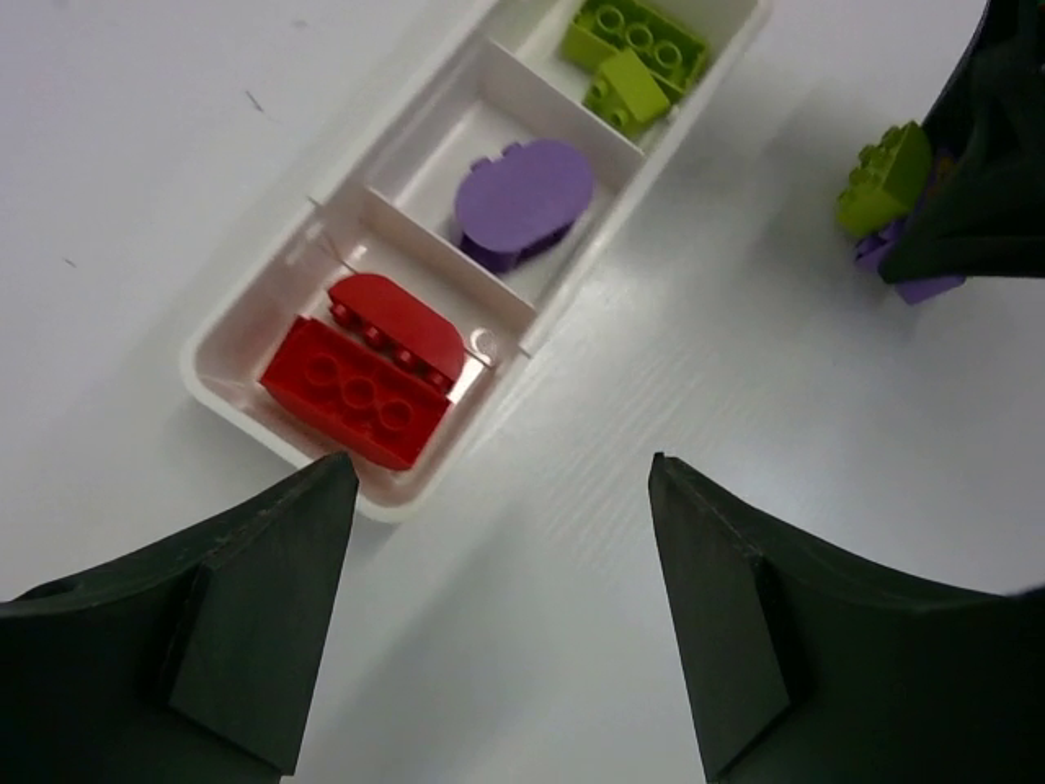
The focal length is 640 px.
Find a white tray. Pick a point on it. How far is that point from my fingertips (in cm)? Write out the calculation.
Where the fingertips would meet: at (499, 472), depth ≈ 14.9 cm
White tray: at (368, 204), depth ≈ 26.1 cm
Forward = object depth - fingertip depth = 26.1 - 14.9 = 11.2 cm
Right of the fingertips ≈ -5.9 cm
Down from the fingertips ≈ -9.5 cm
Straight-line distance = sqrt(forward^2 + right^2 + down^2) = sqrt(11.2^2 + (-5.9)^2 + (-9.5)^2) = 15.8 cm
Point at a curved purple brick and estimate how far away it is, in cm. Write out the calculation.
Position in the image: (516, 204)
Edges: (461, 240), (587, 160)
Apparent size = sqrt((587 - 461)^2 + (240 - 160)^2) = 149 px
Real size ≈ 6.5 cm
Depth = focal length * real size / apparent size = 640 * 6.5 / 149 = 27.9 cm
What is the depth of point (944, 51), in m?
0.367
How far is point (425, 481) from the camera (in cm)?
22.7
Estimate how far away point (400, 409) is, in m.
0.241
